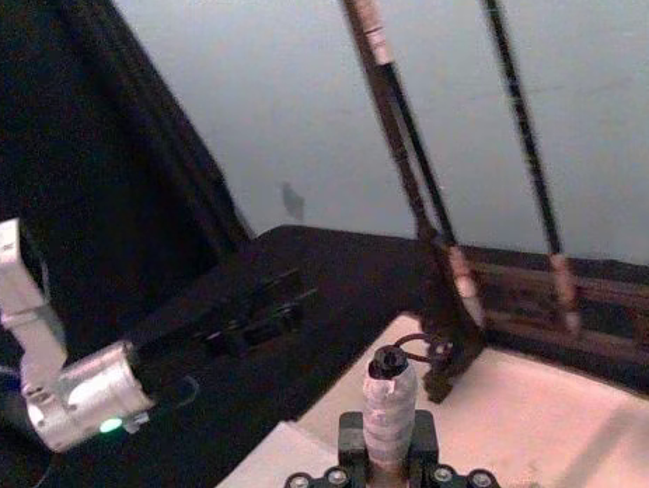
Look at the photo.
Which one's further back, pixel x=501, y=369 or pixel x=175, y=131?
1. pixel x=175, y=131
2. pixel x=501, y=369
Answer: 1
What's the distance to pixel x=69, y=483 from the camera position?
1. 0.292 m
2. 1.190 m
3. 0.589 m
Answer: 3
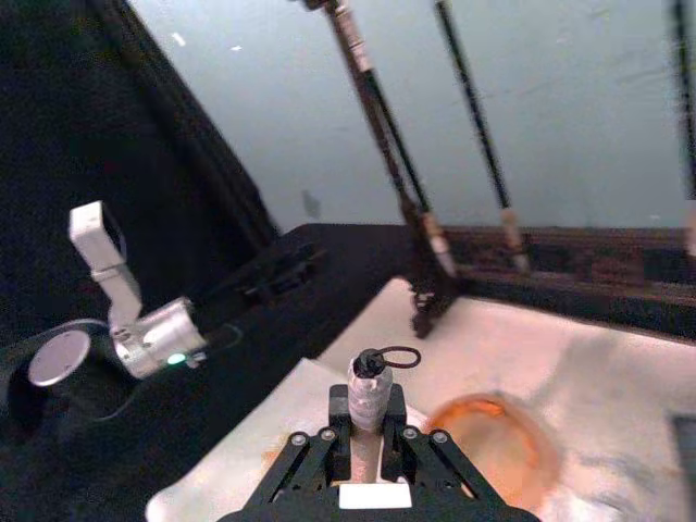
Which one's further back, pixel x=53, y=424 or pixel x=589, y=439?
1. pixel x=53, y=424
2. pixel x=589, y=439
Answer: 1
What's the distance to pixel x=569, y=421 from the camera position?
1. 0.576 m
2. 0.311 m
Answer: 2
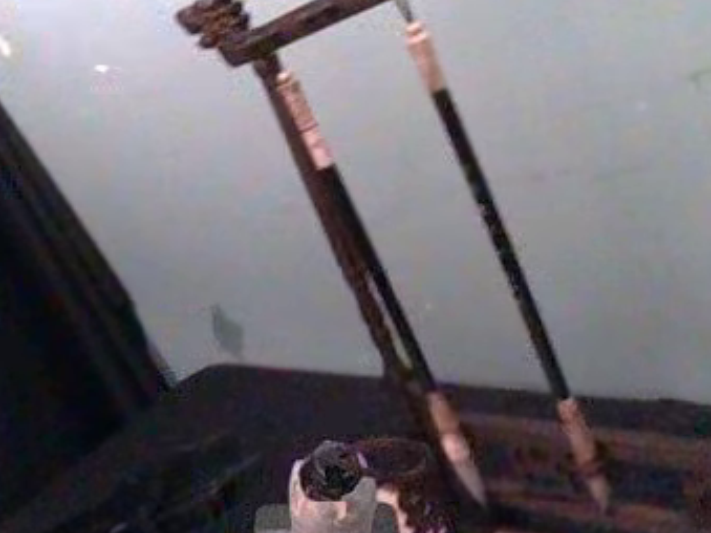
Which one's further back, pixel x=441, y=210 or pixel x=26, y=378?
1. pixel x=26, y=378
2. pixel x=441, y=210
Answer: 1
What's the distance to pixel x=479, y=387 from the camera position?
1. 0.705 m
2. 1.424 m
Answer: 1
